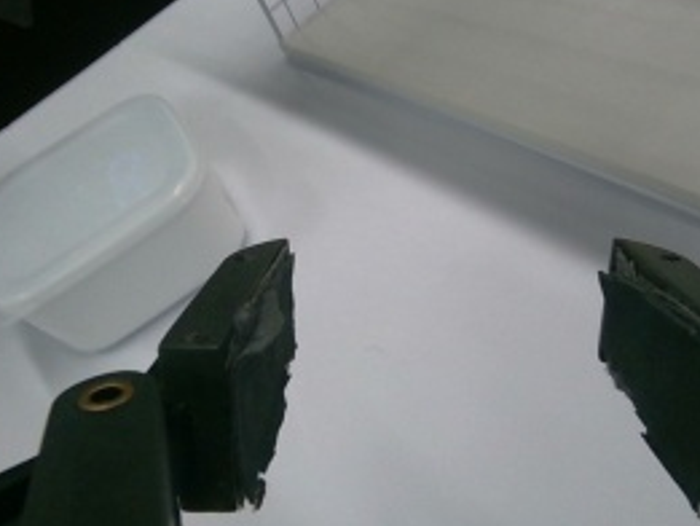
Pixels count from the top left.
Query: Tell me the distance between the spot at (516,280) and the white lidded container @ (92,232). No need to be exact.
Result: Roughly 0.20 metres.
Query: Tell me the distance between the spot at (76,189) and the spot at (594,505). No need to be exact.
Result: Roughly 0.28 metres.
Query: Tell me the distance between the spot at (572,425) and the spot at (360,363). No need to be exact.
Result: Roughly 0.10 metres.
